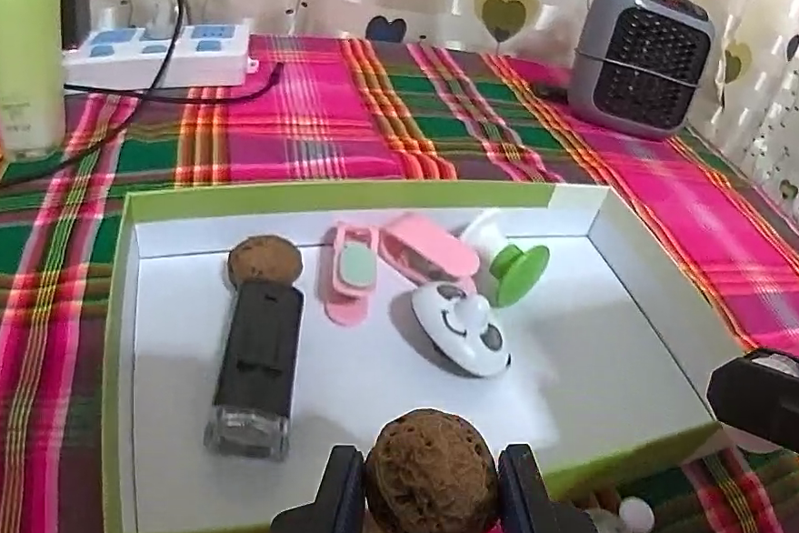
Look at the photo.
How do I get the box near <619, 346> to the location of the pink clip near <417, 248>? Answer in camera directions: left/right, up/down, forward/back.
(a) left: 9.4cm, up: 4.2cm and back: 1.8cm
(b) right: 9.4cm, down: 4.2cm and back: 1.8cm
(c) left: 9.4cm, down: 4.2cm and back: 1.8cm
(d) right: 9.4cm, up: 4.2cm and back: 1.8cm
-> a
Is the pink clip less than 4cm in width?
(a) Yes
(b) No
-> a
